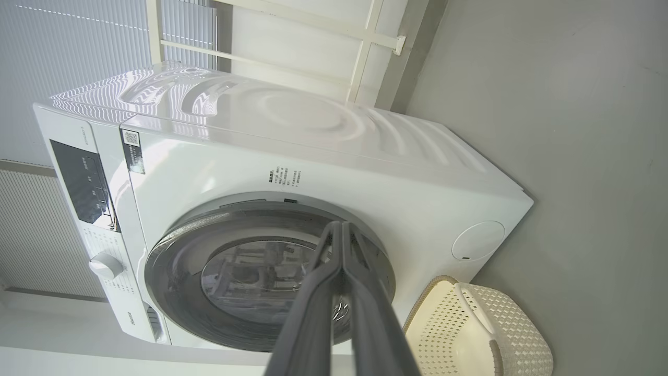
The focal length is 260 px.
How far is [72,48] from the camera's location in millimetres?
901

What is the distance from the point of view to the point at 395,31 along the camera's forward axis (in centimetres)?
100.3

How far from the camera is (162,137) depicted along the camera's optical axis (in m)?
0.325

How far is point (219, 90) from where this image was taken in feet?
1.636

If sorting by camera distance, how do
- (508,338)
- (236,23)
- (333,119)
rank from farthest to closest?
(236,23), (333,119), (508,338)

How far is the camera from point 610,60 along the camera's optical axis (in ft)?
1.164

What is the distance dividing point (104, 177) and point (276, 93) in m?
0.343

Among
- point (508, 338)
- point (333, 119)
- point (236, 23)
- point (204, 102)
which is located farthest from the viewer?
point (236, 23)

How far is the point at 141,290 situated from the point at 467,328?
0.688 metres

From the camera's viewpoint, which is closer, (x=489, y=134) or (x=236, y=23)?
(x=489, y=134)

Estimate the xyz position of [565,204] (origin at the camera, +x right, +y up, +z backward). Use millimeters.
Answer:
(376, -29, -400)

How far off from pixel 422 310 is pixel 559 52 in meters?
0.568

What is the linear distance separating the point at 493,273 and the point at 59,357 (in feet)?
7.385

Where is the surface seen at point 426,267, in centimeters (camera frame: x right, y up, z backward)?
(18.2, -15.8, -50.0)

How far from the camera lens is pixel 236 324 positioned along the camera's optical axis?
556mm

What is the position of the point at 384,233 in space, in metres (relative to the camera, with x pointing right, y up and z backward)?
(0.088, -0.080, -0.440)

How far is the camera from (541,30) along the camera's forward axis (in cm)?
48.5

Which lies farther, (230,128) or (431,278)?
(431,278)

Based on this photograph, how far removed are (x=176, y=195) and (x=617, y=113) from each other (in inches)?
25.57

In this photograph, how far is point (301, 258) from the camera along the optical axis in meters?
0.457

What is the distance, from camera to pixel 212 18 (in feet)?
2.890

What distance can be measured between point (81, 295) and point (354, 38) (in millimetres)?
2327
